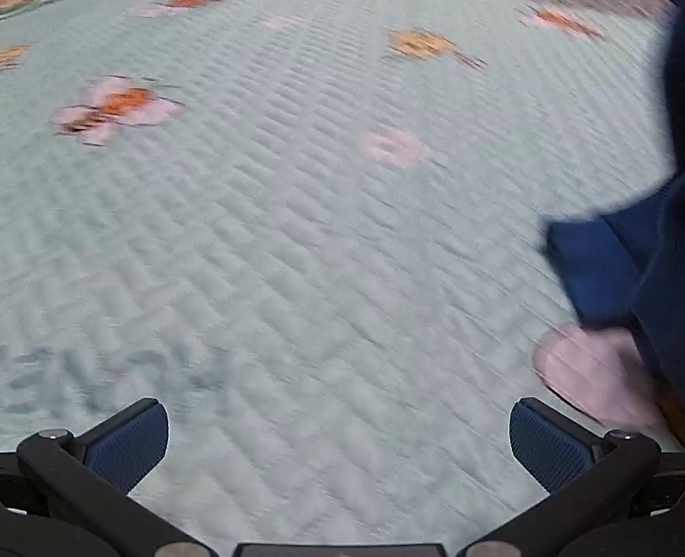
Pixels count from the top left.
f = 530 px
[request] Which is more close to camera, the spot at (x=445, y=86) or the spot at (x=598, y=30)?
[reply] the spot at (x=445, y=86)
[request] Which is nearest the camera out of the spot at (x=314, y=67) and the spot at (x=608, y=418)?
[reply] the spot at (x=608, y=418)
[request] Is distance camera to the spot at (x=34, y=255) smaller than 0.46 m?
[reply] yes
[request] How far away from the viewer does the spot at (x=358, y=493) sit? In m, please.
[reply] about 0.181 m
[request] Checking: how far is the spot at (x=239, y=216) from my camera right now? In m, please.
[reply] about 0.303 m
